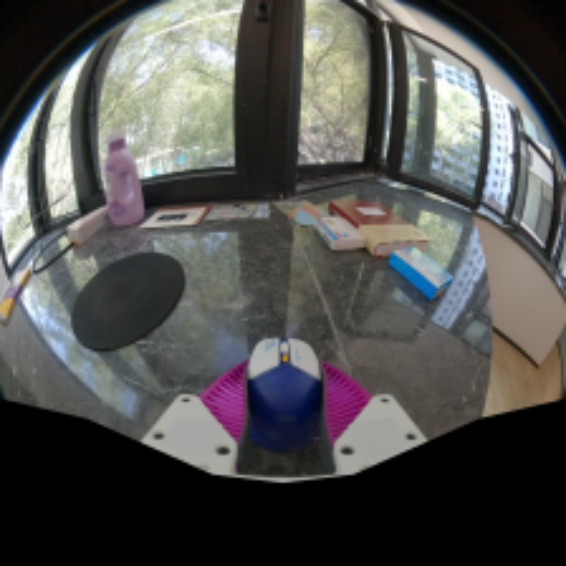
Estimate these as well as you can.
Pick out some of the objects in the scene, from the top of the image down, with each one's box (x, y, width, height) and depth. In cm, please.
pink bottle: [104, 129, 40, 96]; 41.7 cm
red book: [328, 200, 81, 27]; 44.9 cm
white book: [313, 217, 53, 33]; 38.3 cm
beige book: [359, 225, 71, 33]; 35.8 cm
blue box: [389, 248, 63, 53]; 30.8 cm
black round mouse pad: [71, 253, 113, 98]; 26.4 cm

